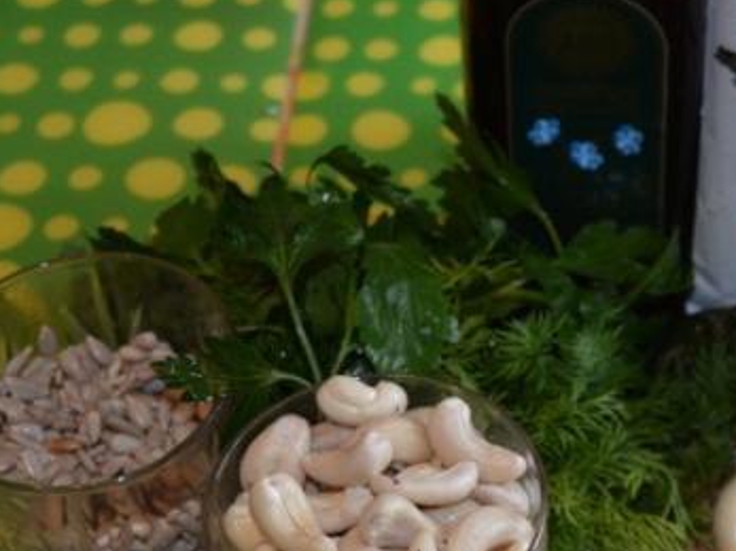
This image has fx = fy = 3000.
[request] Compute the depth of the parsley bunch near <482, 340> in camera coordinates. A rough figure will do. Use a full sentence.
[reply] The z-distance from the camera to the parsley bunch near <482, 340> is 81 centimetres.
